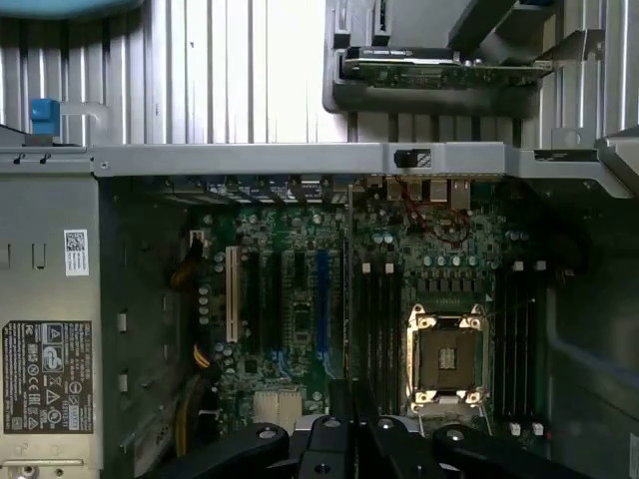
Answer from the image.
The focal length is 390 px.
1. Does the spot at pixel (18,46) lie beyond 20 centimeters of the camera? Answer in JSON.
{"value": true}
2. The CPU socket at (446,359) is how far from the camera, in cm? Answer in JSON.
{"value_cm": 36.6}
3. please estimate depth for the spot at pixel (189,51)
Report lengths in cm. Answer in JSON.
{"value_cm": 37.9}
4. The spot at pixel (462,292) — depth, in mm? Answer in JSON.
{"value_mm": 365}
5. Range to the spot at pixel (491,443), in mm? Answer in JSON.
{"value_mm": 95}
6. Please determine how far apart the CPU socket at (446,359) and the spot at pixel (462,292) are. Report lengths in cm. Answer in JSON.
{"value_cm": 6.4}
